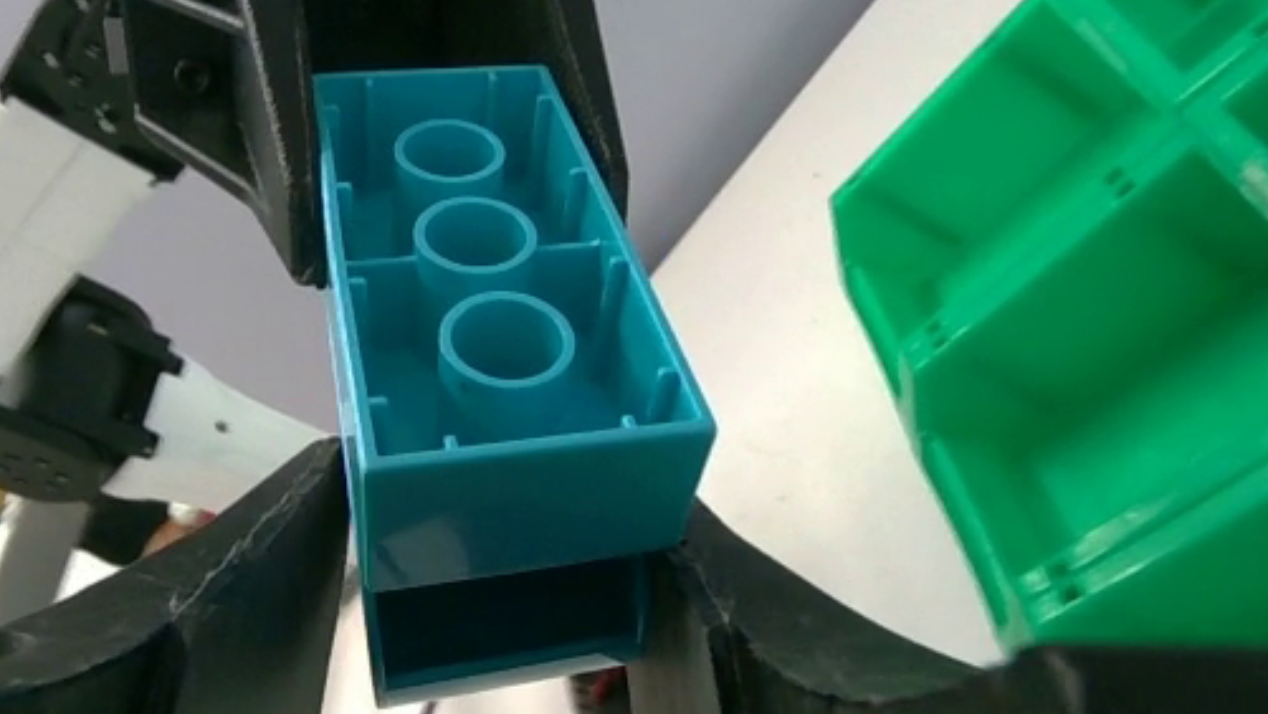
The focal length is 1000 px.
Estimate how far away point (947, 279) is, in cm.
52.3
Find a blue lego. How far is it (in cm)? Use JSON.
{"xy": [530, 429], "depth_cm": 9.2}
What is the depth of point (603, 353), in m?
0.101
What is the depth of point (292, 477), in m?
0.127
